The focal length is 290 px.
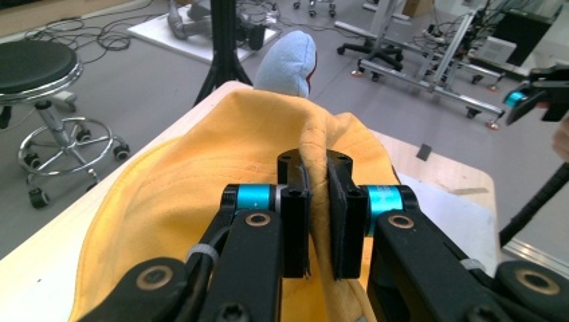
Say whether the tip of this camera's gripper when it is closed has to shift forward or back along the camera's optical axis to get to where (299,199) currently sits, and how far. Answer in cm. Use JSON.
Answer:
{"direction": "back", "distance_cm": 3.4}

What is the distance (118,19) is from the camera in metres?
2.239

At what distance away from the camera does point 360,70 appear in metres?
2.092

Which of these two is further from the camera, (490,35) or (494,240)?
(490,35)

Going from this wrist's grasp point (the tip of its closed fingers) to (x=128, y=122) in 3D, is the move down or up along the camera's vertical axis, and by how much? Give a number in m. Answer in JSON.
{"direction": "up", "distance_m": 0.198}

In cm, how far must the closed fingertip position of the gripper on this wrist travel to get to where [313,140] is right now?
1.6

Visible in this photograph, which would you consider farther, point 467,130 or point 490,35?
point 490,35

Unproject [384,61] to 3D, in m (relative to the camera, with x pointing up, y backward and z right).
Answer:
(0.752, -2.186, 0.750)

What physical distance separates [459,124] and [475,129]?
97 mm

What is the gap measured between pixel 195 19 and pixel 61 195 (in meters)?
1.481

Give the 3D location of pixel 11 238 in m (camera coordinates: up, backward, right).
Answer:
(-0.261, -0.979, -0.924)

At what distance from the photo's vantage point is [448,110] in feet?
6.165

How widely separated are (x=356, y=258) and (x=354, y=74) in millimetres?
2136

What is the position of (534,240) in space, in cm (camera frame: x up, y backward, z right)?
(-34.8, -125.8, 108.8)

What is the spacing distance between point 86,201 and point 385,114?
65.38 inches

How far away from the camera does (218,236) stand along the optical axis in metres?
0.070

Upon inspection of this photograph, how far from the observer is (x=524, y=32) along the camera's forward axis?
2.220 metres

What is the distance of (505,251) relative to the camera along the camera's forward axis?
47.61 inches

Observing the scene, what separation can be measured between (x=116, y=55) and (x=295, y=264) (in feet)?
7.236

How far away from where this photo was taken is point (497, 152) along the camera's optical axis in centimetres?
163.9

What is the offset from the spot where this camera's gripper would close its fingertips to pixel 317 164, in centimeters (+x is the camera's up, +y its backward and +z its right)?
(0.6, 1.1, 0.2)

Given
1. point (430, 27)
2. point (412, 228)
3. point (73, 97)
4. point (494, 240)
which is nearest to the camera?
point (412, 228)

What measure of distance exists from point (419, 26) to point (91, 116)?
2.990 meters

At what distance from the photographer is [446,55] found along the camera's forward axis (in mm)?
1805

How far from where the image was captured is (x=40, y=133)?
1258 millimetres

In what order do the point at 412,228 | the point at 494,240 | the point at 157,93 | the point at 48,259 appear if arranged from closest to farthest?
1. the point at 412,228
2. the point at 48,259
3. the point at 494,240
4. the point at 157,93
